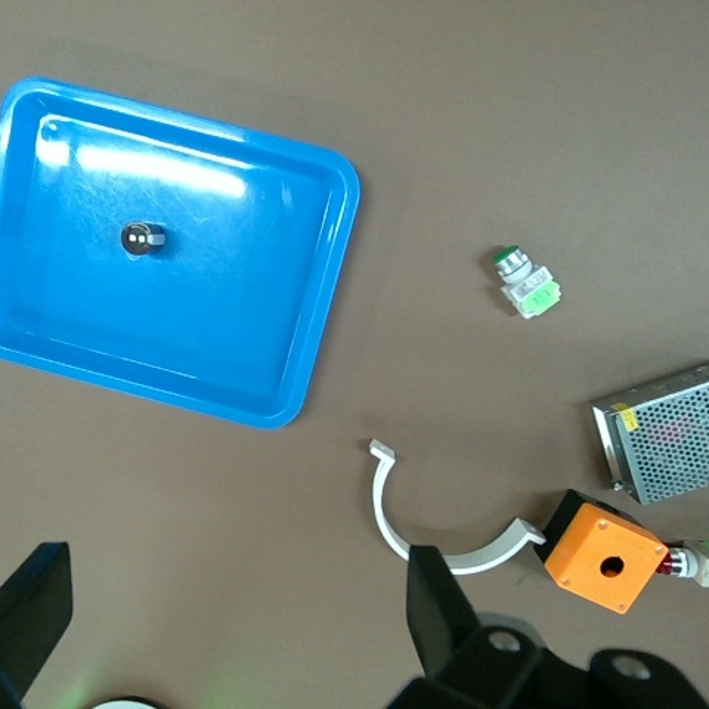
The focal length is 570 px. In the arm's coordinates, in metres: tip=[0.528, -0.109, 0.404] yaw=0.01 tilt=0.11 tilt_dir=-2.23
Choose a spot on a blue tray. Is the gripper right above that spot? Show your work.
Blue tray: pixel (206, 324)
Where the gripper would land: (293, 352)
Gap right in the picture: about -0.087 m
Gap up in the picture: about 0.028 m
Picture right, in the arm's axes = (cos(yaw), sin(yaw)) = (cos(0.01), sin(0.01)) = (1.000, 0.010)
Picture up, in the arm's axes = (-sin(yaw), cos(yaw)) = (-0.010, 1.000)
Move = gap right * picture right + gap up * picture up = -0.087 * (1.000, 0.010) + 0.028 * (-0.010, 1.000) = (-0.087, 0.027) m
Goal = tip + move = (0.528, -0.109) + (-0.087, 0.027) = (0.441, -0.082) m
Distance to move = sqrt((-0.087)^2 + 0.027^2) = 0.091 m
Lined up (within 0.02 m)? 0.091 >= 0.02, so no
